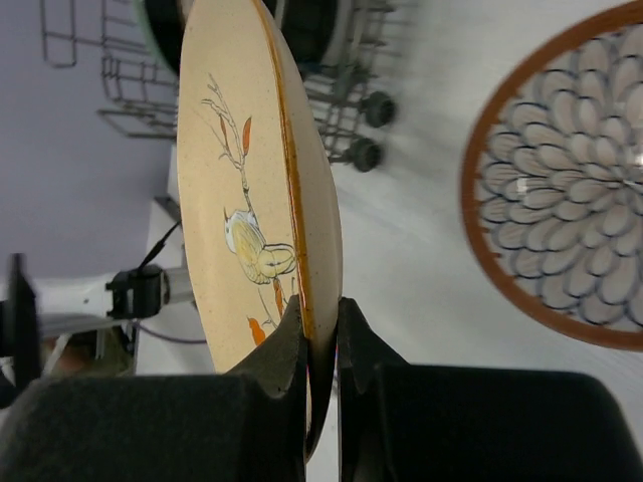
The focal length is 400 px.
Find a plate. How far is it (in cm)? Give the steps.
Position in the image: (553, 188)
Edge pixels: (552, 39), (552, 327)
Apparent span = 327 - 39 = 288 px
True span ≈ 19.1 cm
Depth = focal length · true span / apparent span = 400 · 19.1 / 288 = 26.5 cm
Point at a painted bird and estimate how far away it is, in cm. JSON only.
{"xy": [264, 261], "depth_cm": 18.3}
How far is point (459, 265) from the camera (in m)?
0.36
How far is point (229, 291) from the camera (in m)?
0.22
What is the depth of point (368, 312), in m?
0.45
